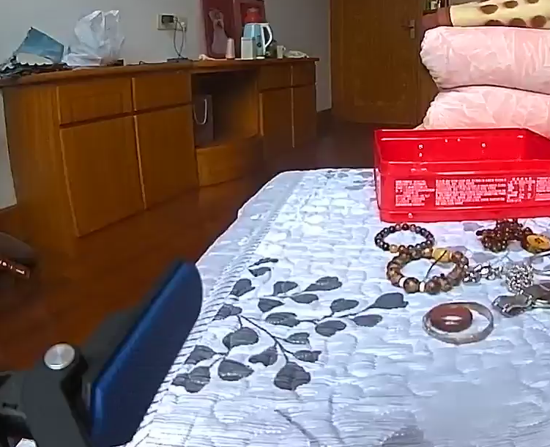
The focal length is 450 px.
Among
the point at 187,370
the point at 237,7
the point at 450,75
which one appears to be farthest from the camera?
the point at 237,7

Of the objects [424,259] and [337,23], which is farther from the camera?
[337,23]

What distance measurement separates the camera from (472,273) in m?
0.352

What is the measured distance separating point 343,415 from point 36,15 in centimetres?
211.2

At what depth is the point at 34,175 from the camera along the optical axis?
1663 millimetres

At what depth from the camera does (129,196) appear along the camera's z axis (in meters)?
1.840

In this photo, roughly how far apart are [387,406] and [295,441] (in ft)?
0.177

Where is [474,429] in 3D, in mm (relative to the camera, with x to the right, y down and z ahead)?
(93, 111, 199)

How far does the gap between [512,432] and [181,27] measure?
276.6 cm

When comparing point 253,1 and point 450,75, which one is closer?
point 450,75

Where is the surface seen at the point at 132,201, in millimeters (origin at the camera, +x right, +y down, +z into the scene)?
(-613, -70, 1861)

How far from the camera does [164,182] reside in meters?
2.014

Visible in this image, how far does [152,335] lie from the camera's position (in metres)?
0.093

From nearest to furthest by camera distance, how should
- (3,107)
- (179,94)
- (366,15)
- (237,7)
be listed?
(3,107) → (179,94) → (237,7) → (366,15)

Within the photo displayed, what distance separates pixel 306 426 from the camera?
0.223m

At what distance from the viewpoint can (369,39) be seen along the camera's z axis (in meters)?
4.129

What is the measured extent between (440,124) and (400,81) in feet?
10.315

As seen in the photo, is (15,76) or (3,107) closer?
(15,76)

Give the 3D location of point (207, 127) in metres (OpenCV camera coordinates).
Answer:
(-0.357, -0.479, 2.280)

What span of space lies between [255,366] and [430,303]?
0.464ft

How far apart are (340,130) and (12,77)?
9.635 ft

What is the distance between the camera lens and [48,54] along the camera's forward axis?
1.637 metres

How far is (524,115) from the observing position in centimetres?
107.3
